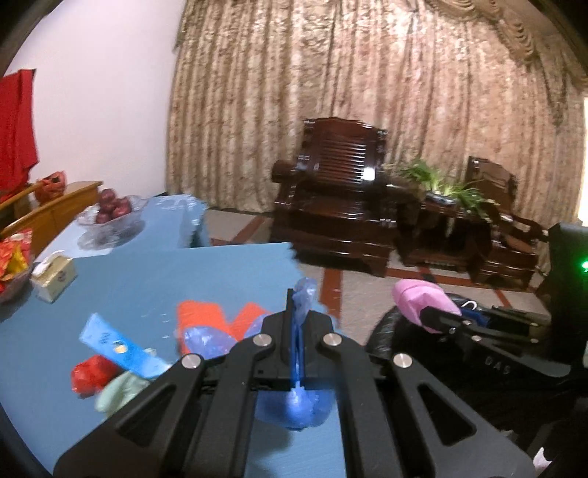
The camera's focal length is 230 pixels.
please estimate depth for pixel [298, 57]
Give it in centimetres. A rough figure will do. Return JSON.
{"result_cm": 160}

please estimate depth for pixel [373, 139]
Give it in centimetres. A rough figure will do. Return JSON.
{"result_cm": 168}

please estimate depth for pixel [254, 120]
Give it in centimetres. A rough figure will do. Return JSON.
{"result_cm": 196}

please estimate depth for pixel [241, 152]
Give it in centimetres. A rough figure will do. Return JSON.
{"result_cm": 210}

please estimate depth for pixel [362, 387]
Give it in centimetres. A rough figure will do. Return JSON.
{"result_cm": 5}

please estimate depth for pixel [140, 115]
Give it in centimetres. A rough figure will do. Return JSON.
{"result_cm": 156}

